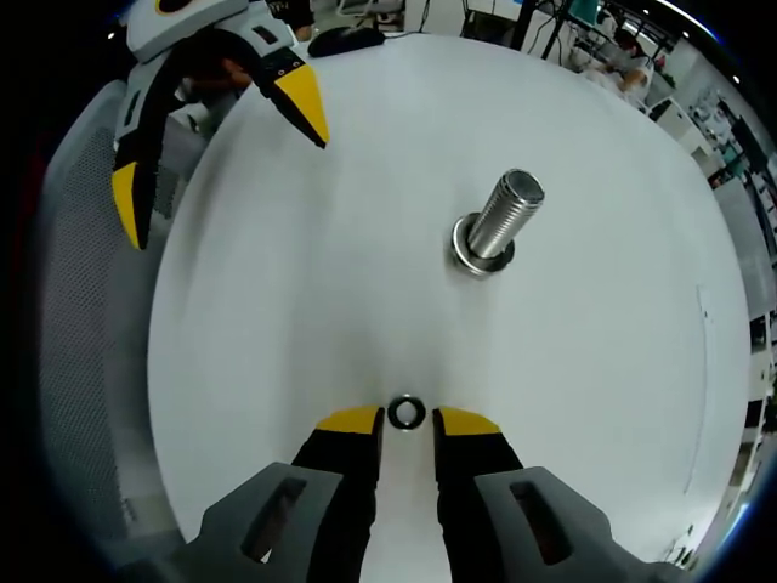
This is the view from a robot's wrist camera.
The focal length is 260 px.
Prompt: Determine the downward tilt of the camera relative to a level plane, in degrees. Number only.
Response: 74

